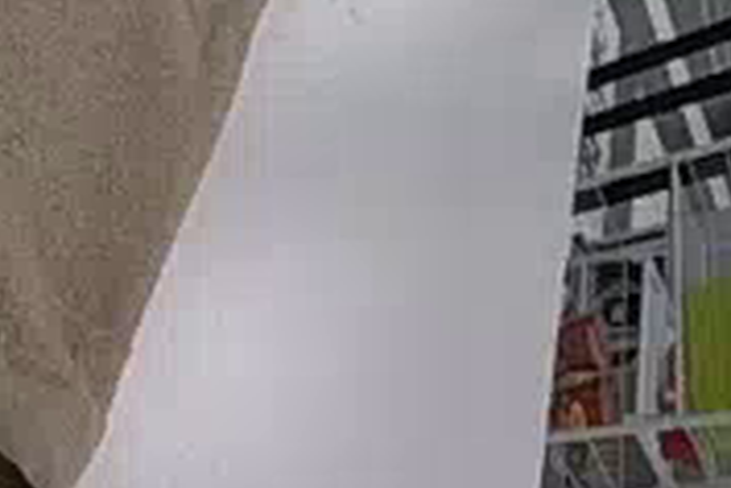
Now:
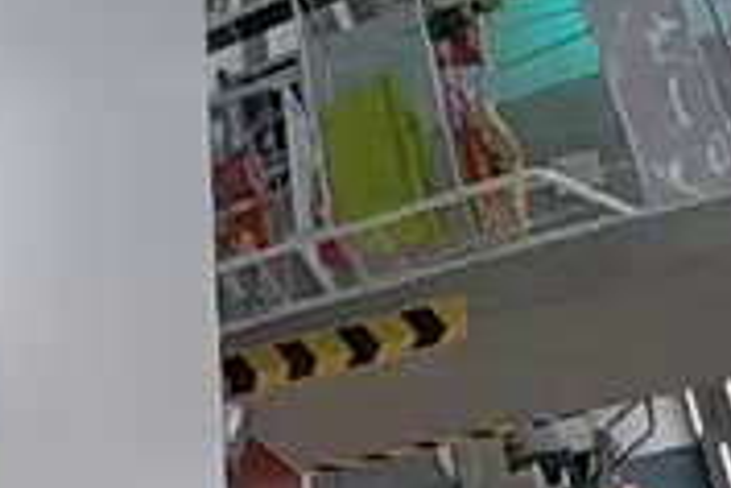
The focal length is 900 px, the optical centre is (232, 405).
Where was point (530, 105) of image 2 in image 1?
out of view
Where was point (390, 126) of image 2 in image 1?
out of view
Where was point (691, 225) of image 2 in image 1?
out of view
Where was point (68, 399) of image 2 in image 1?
out of view
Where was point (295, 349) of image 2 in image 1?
out of view
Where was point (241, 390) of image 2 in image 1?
out of view
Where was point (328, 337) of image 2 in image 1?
out of view
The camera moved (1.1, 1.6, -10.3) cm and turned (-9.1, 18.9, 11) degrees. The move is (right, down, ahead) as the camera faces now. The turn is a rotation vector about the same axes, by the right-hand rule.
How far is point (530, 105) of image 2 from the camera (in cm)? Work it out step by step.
In image 1: out of view, so can't triangulate
Depth ≈ 260.2 cm
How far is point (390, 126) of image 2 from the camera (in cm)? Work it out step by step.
In image 1: out of view, so can't triangulate
Depth ≈ 188.4 cm
